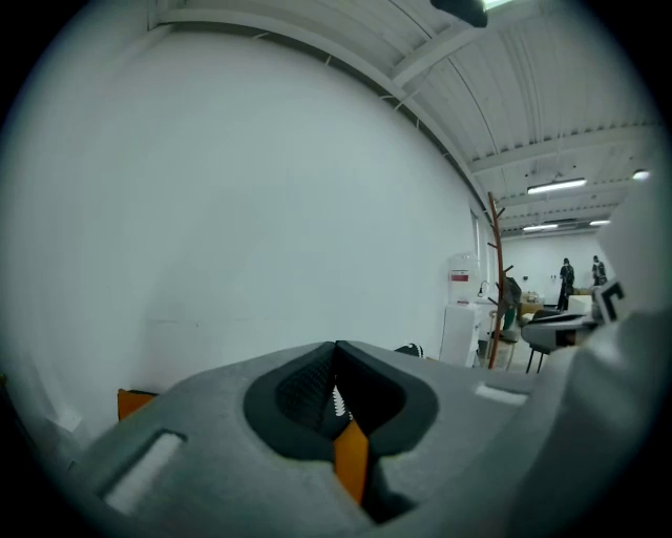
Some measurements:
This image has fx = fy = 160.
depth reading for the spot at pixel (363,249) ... 768 mm.
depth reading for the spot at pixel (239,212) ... 489 mm.
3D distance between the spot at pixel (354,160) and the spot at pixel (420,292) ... 952 mm.
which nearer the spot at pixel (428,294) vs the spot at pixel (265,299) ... The spot at pixel (265,299).
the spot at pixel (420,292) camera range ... 1034 mm.
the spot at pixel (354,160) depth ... 772 mm.
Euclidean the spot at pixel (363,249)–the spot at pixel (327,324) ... 391 mm.
